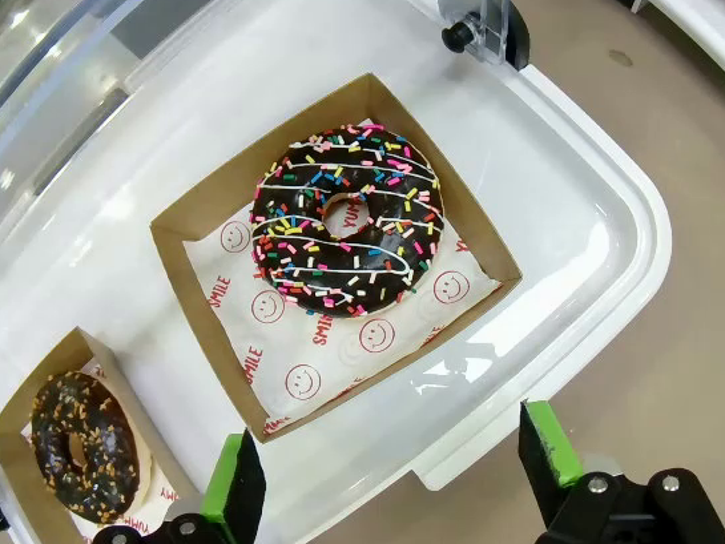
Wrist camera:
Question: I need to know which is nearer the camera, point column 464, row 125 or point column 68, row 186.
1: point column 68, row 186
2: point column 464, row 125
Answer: 2: point column 464, row 125

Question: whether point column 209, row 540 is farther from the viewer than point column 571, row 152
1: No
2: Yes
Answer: 1: No

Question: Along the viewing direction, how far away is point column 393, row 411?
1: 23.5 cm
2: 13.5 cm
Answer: 1: 23.5 cm

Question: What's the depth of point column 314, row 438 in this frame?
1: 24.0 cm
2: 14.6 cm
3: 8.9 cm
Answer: 1: 24.0 cm

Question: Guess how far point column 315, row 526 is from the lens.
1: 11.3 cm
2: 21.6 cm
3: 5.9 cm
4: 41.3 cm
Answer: 2: 21.6 cm

